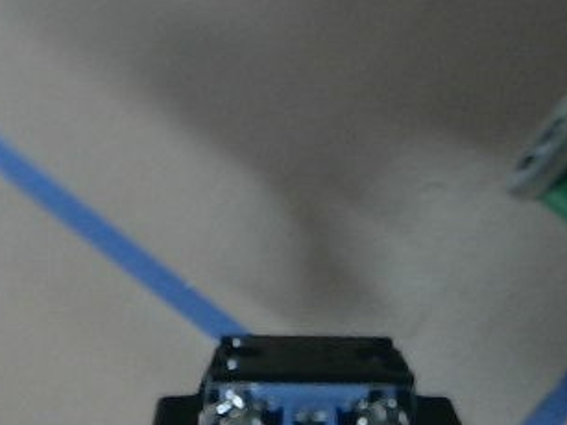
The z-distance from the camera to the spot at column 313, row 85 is 27 cm.
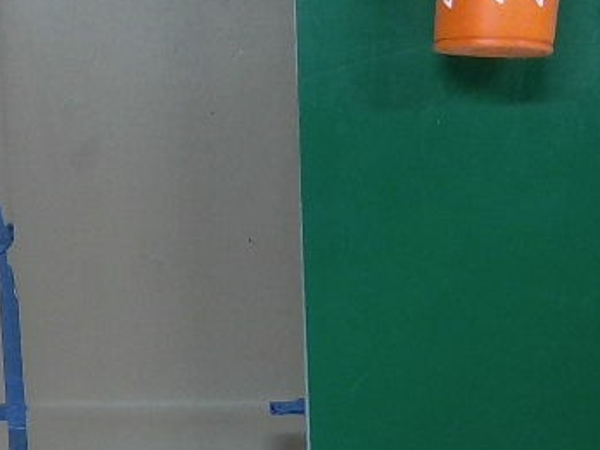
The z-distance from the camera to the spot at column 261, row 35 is 40 cm.
